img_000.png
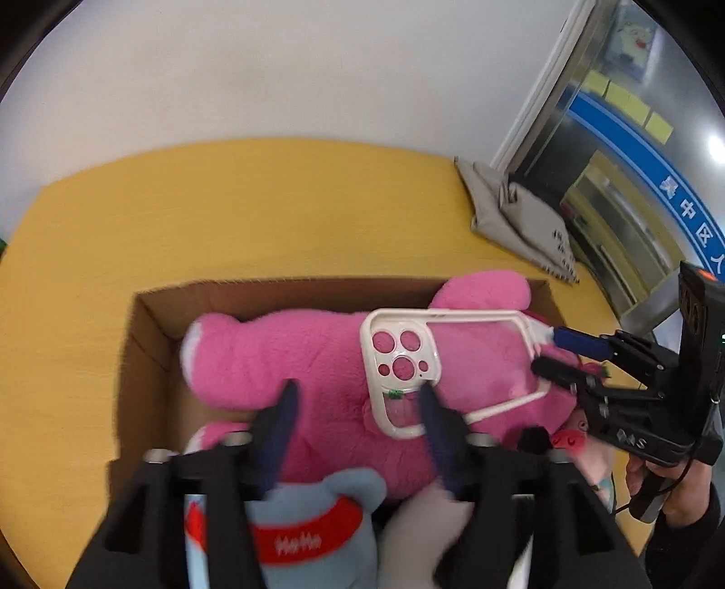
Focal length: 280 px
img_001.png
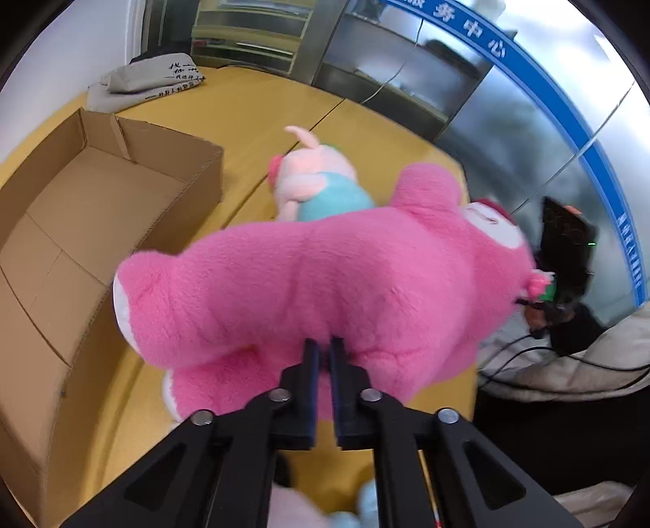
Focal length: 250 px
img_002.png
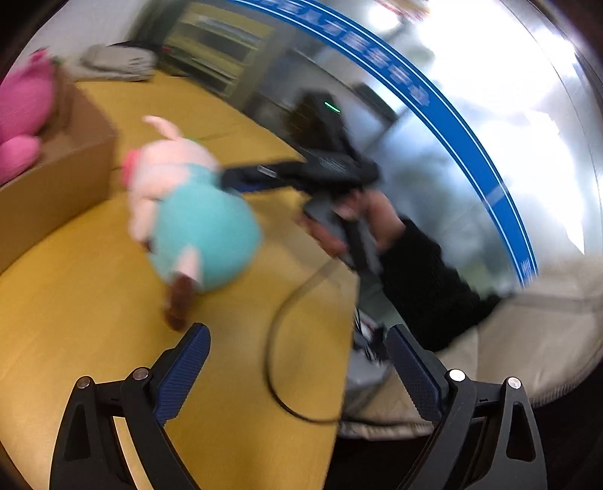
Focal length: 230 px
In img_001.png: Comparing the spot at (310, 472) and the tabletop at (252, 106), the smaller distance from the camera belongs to the spot at (310, 472).
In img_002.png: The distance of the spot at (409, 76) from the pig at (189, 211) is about 0.685 m.
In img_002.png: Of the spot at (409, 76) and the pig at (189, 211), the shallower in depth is the pig at (189, 211).
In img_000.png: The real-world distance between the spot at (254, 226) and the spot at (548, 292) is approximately 0.418 m.
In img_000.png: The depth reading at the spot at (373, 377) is 0.165 m.
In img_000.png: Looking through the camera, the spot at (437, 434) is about 0.084 m away.
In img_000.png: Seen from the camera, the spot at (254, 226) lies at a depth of 0.355 m.
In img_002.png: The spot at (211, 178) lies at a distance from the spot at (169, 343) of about 0.146 m.
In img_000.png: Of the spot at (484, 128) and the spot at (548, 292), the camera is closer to the spot at (548, 292).
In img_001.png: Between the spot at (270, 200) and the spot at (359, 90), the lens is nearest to the spot at (270, 200).
